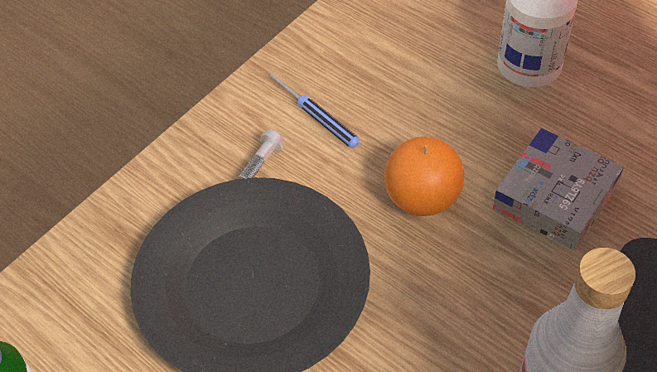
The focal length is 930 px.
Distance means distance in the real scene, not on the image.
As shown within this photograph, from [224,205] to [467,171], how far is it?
220 mm

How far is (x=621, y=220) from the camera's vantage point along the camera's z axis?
0.803 meters

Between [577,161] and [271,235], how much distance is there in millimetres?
274

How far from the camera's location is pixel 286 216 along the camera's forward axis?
810 mm

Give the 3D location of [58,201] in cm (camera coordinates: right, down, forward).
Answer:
(-57.0, 3.3, 196.5)

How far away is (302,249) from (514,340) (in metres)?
0.191

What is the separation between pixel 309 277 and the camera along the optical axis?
77.8 cm

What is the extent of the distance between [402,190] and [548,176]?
5.12 inches

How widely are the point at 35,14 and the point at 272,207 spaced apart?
1698mm

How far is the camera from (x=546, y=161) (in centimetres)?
80.8

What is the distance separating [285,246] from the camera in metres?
0.798

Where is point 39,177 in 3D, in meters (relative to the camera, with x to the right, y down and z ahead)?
(-0.622, -0.018, 2.005)

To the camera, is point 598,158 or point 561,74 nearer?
point 598,158

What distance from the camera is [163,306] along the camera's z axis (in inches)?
29.91

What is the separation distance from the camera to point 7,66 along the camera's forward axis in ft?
7.233

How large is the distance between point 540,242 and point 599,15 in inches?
11.41

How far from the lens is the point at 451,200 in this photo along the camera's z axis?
2.576 ft

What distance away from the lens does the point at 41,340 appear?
2.489 feet

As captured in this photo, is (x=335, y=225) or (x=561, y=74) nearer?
(x=335, y=225)

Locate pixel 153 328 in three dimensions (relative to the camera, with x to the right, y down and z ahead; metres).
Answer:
(-0.140, 0.114, 0.742)
